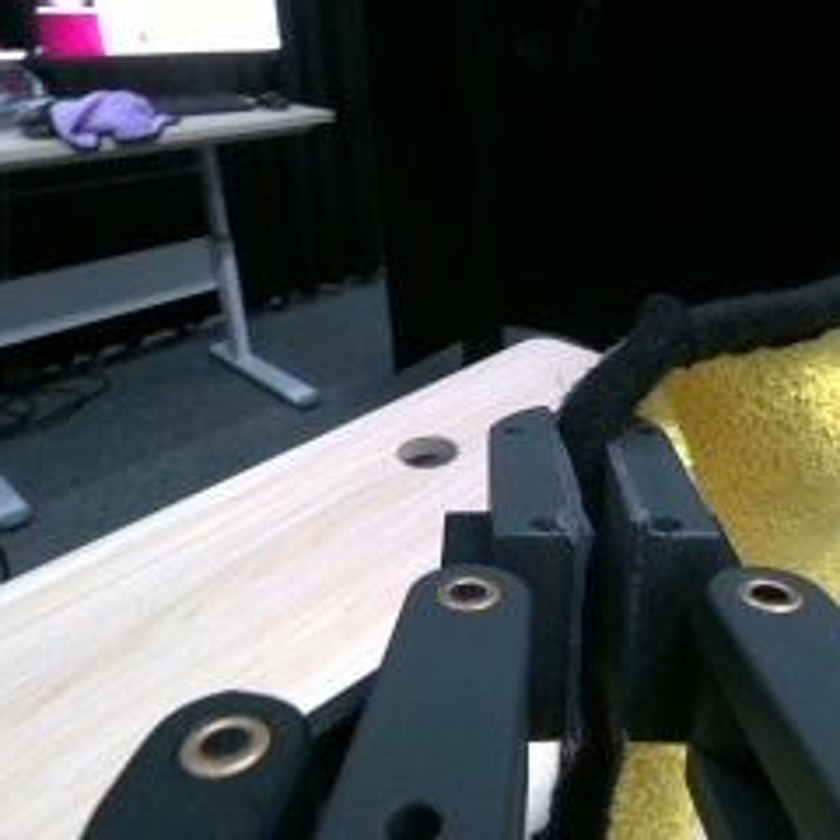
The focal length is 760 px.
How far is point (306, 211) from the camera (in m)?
2.91
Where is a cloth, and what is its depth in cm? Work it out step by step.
Position in the image: (113, 113)
Opposite edges: (55, 127), (155, 109)
Size in pixels = sqrt((155 - 55)^2 + (127 - 109)^2) = 102 px
Actual size: about 21.3 cm
Distance = focal length * actual size / size in pixels = 760 * 21.3 / 102 = 158.7 cm
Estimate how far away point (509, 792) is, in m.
0.05
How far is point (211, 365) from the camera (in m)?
2.38
